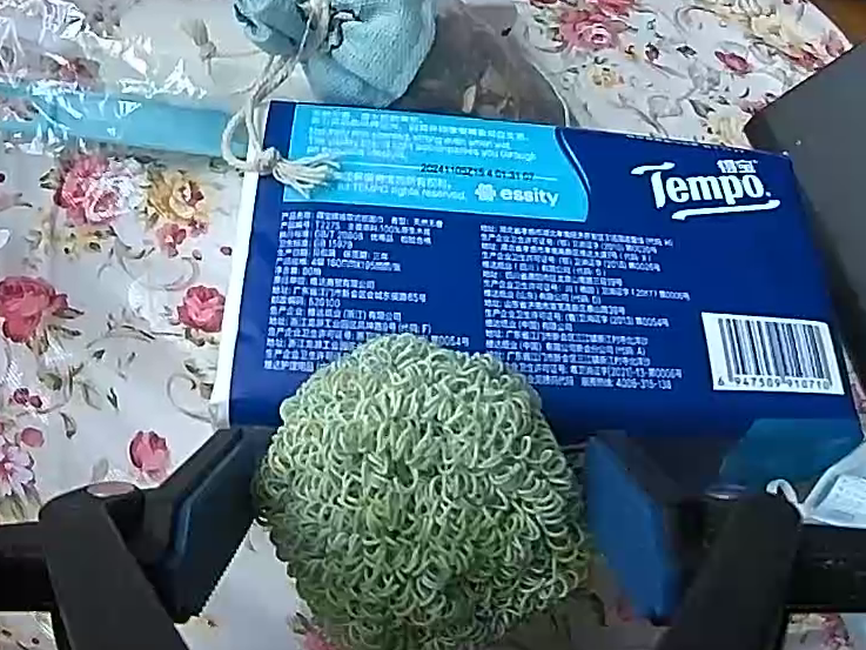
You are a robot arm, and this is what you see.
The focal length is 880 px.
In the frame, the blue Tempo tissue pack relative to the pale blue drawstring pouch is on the right.
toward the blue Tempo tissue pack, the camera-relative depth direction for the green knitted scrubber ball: farther
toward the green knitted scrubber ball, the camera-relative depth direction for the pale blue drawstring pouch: closer
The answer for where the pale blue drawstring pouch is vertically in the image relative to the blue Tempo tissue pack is up.
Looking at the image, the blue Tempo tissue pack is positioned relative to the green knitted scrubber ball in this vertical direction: up.
